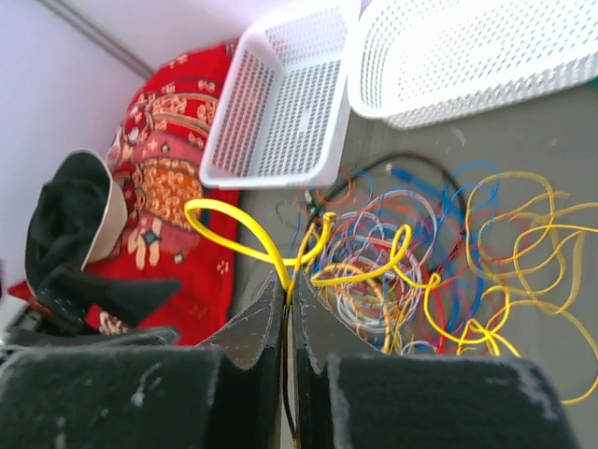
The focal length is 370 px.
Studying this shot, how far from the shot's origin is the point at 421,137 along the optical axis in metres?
0.563

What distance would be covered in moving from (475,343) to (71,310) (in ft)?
1.456

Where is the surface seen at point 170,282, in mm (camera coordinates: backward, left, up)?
(-390, 137, -58)

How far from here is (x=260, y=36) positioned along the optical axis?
2.379 feet

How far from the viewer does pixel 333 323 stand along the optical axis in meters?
0.090

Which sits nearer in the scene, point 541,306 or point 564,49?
point 541,306

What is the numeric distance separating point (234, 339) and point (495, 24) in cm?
63.1

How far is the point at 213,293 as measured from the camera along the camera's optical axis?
635mm

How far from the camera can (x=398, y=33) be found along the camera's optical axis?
0.620 meters

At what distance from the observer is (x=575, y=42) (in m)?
0.453

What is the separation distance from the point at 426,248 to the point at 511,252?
10.3cm

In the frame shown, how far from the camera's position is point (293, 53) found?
0.742 metres

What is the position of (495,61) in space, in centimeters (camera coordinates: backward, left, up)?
(-51.2, -27.9, 23.5)

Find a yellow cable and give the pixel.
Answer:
(245,227)

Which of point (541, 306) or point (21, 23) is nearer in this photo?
point (541, 306)

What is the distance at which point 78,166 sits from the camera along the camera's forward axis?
642 millimetres

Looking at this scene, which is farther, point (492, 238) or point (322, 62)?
point (322, 62)

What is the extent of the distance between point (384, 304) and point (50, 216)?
0.599 meters
